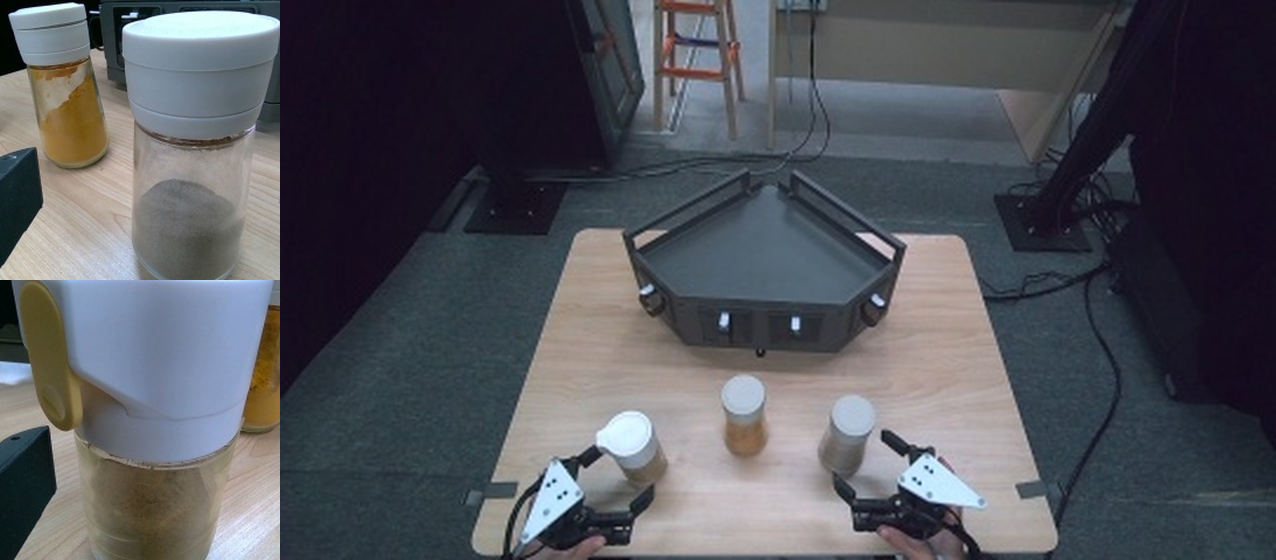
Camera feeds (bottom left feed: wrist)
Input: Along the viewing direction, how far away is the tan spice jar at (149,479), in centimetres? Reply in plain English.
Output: The distance from the camera to the tan spice jar at (149,479) is 8.8 cm.
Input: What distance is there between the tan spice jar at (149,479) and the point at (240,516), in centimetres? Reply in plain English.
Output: The estimated distance from the point at (240,516) to the tan spice jar at (149,479) is 9.0 cm.
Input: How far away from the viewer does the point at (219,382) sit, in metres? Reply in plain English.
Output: The z-distance from the camera to the point at (219,382) is 0.074 m.
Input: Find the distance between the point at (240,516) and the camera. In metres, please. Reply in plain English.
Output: The camera sees the point at (240,516) at a depth of 0.153 m.
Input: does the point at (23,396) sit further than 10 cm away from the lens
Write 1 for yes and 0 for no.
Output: 1
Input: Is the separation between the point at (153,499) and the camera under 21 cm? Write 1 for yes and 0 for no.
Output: 1
